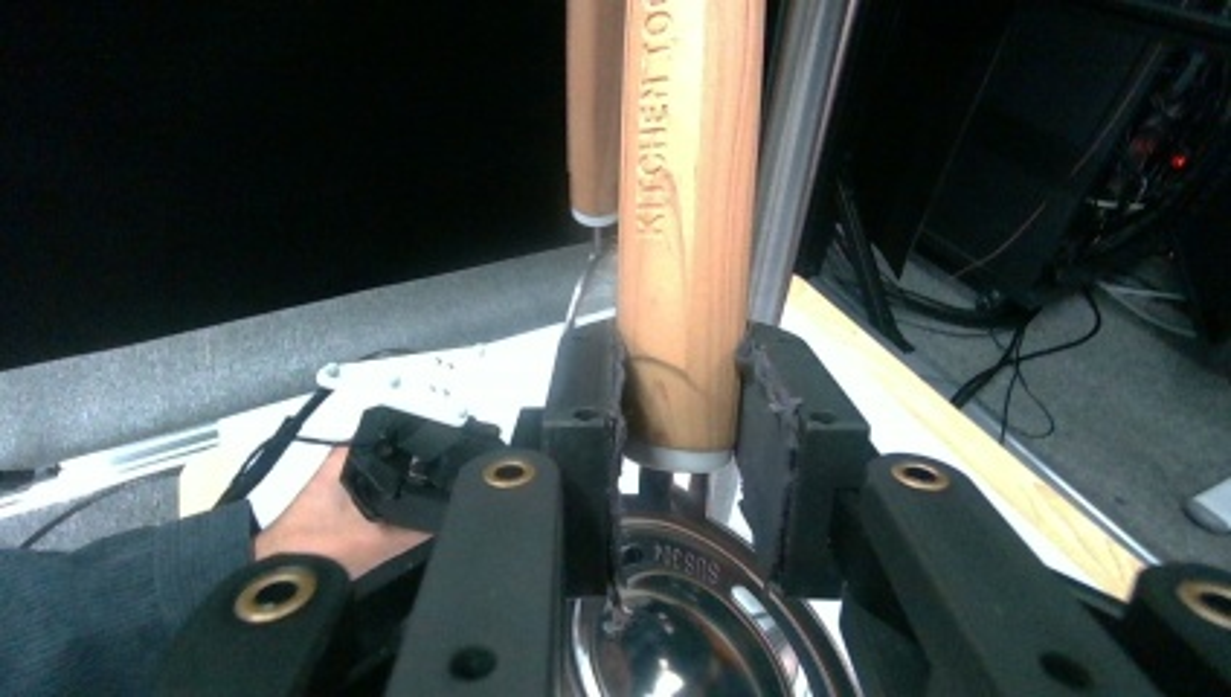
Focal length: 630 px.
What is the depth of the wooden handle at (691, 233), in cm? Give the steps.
True size ≈ 1.9 cm
Endpoints: (622, 230), (750, 236)
Apparent size = √((750 − 622)² + (236 − 230)²) = 128 px
Distance = focal length × true size / apparent size = 630 × 1.9 / 128 = 9.4 cm
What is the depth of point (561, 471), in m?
0.08
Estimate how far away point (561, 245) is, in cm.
152.5
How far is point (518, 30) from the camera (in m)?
1.14
